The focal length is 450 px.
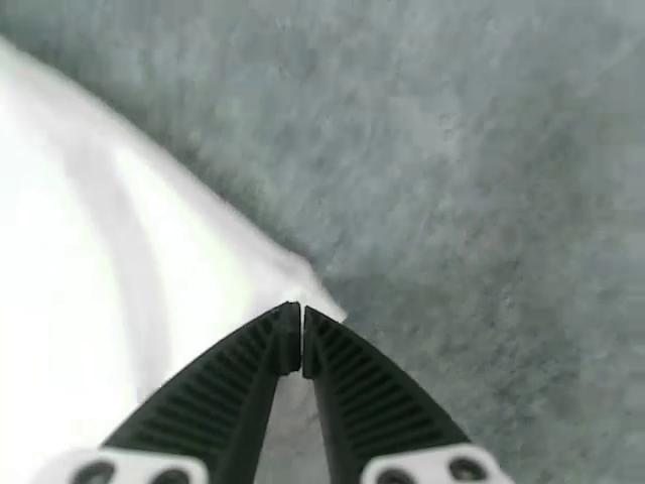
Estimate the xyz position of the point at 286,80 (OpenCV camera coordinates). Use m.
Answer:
(-0.015, -0.053, 0.148)

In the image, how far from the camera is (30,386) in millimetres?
143

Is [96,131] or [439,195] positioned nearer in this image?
[96,131]

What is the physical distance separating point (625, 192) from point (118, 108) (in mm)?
180

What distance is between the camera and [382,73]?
152 mm

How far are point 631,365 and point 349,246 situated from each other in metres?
0.124

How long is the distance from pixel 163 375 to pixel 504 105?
148mm

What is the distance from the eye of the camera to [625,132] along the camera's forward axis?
168 millimetres

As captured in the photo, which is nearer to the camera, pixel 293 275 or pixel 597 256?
pixel 293 275

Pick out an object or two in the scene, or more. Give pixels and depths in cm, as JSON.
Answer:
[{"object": "white shirt", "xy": [111, 292], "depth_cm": 14.4}]

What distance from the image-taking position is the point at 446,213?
6.34 inches

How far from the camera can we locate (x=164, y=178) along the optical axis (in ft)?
0.467

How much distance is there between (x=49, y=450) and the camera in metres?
0.144

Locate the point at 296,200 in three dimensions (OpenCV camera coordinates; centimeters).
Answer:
(-1.2, -1.4, 15.3)

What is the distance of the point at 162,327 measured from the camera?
14.9 centimetres

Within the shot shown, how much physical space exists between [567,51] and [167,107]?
13.8 cm

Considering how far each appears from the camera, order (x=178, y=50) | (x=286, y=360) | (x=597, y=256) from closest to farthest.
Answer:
(x=286, y=360) → (x=178, y=50) → (x=597, y=256)

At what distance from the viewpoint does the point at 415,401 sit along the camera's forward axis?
0.094 metres
